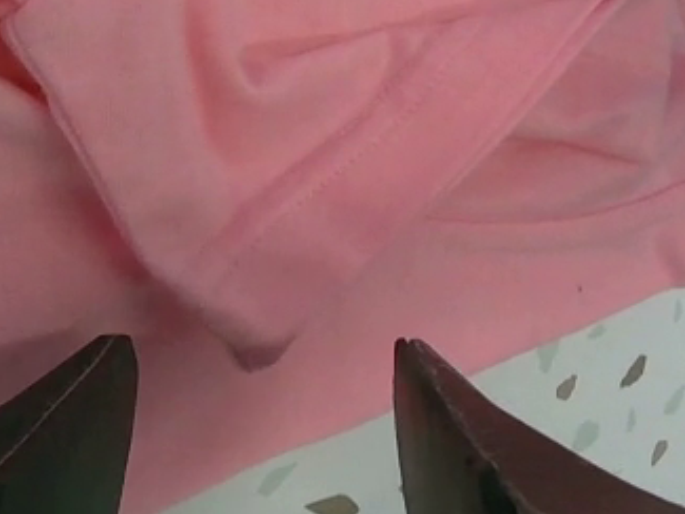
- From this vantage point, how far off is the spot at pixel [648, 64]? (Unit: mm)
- 221mm
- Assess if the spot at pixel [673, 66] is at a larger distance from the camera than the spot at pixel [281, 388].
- yes
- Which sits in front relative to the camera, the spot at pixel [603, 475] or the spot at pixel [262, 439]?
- the spot at pixel [603, 475]
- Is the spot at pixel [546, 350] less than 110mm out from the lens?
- no
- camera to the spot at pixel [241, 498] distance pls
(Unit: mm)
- 199mm
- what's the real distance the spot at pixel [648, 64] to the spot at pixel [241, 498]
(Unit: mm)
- 154mm
